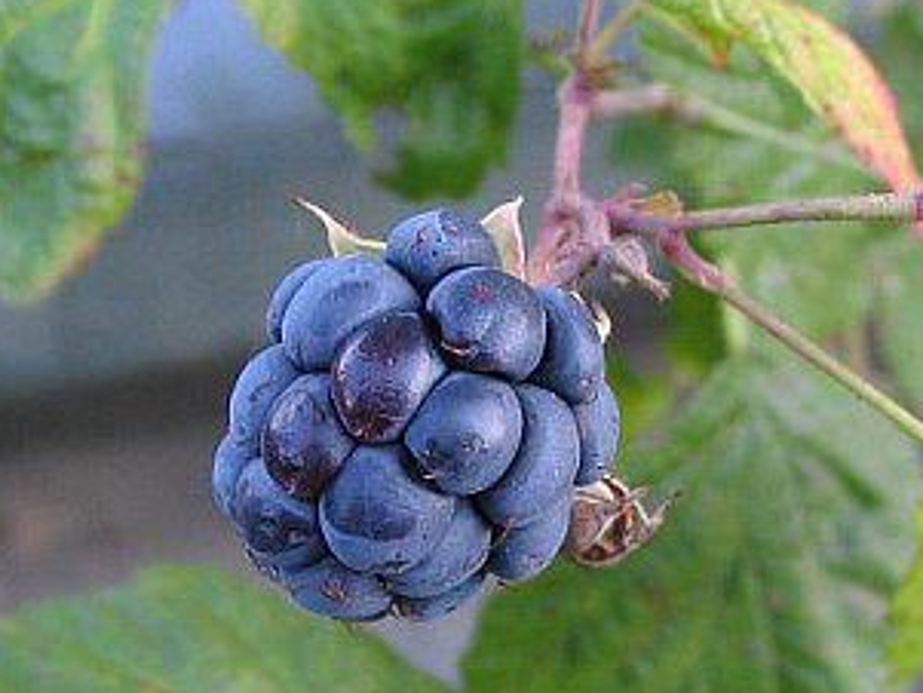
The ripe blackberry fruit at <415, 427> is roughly 1.8cm across.
